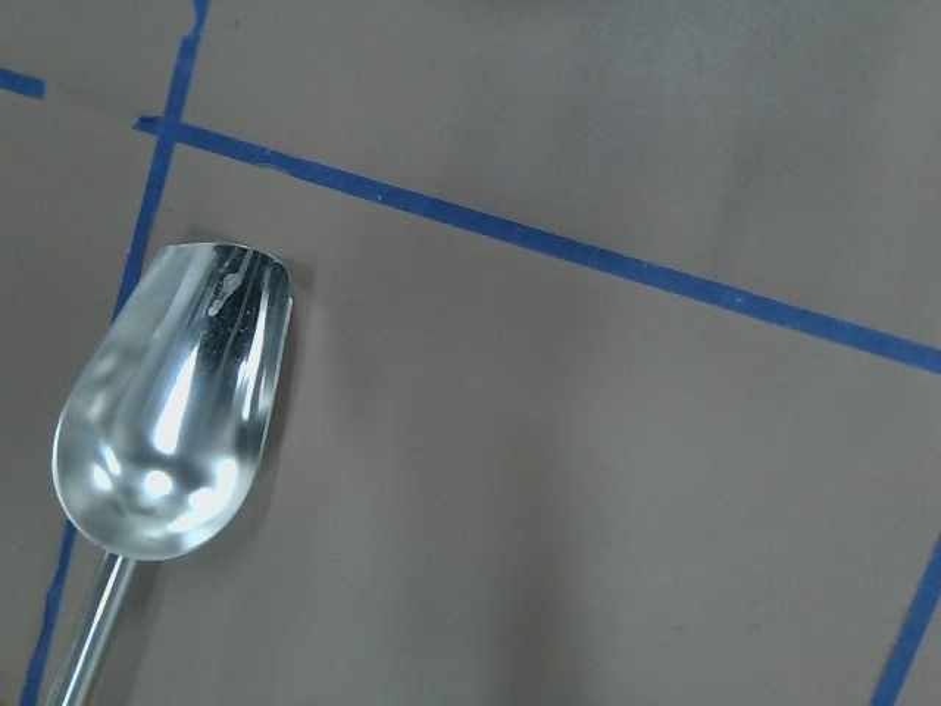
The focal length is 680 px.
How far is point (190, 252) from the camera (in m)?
0.33
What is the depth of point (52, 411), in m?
0.36
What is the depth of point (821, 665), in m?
0.31
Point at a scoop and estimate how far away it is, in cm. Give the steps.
Position in the image: (162, 430)
Edge pixels: (54, 452), (243, 499)
Span in the image = sqrt((243 - 54)**2 + (499 - 452)**2) = 195 px
True span ~ 8.8 cm
Depth = focal length * true span / span in the image = 680 * 8.8 / 195 = 30.7 cm
